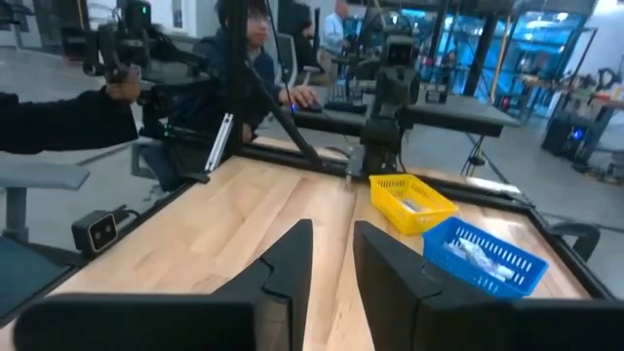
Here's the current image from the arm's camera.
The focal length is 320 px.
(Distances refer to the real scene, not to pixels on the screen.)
Pixel (301, 193) and pixel (32, 252) sit about 44.4 cm from each other.
The range from the camera to pixel (565, 21) is 410.3 cm.
Pixel (287, 276) appears at a camera distance of 6.6 cm.
Relative to pixel (176, 222), pixel (301, 193) is further back by 14.7 cm.
distance from pixel (402, 71) to pixel (604, 63) is roughly 511.8 cm
Pixel (604, 63) sits deeper in the scene than pixel (32, 252), by 356.1 cm.
The depth of pixel (402, 71) is 56.0 cm.
The direct distance between pixel (287, 276) and pixel (176, 222) works out to 51.3 cm.
